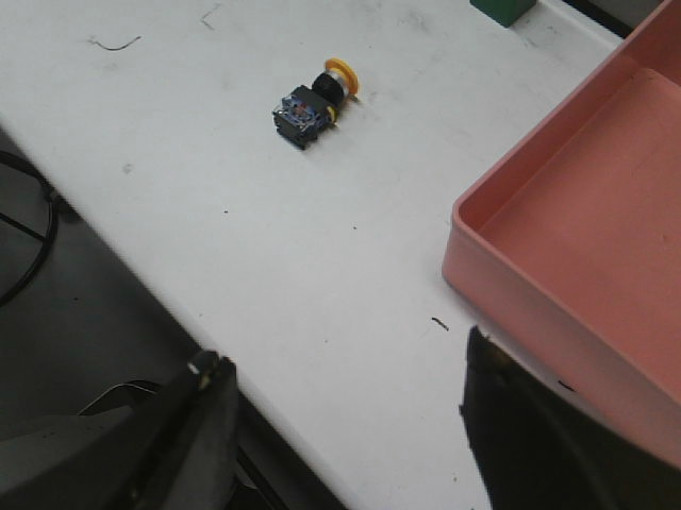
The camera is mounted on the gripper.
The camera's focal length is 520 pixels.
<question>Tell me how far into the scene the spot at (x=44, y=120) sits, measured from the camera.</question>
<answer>46.3 cm</answer>
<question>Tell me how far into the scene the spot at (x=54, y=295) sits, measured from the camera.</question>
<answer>117.6 cm</answer>
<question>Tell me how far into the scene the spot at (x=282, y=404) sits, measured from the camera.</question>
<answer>36.8 cm</answer>
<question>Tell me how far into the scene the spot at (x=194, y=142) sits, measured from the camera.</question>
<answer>45.6 cm</answer>
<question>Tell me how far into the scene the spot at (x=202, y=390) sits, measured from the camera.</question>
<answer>9.3 cm</answer>
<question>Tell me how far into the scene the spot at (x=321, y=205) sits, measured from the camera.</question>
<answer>43.4 cm</answer>
